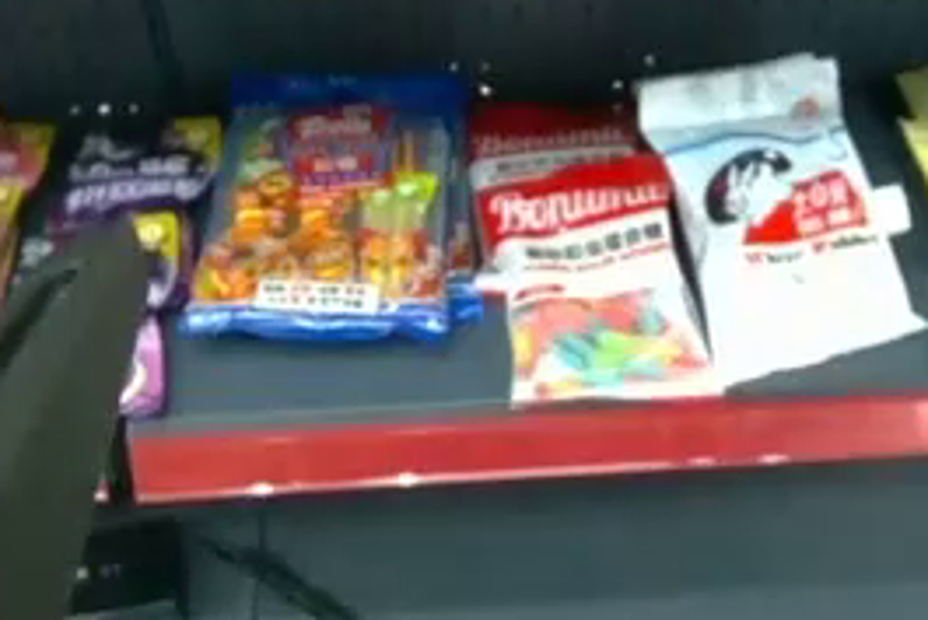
Any idea how wide the flat snack bags is?

164 millimeters

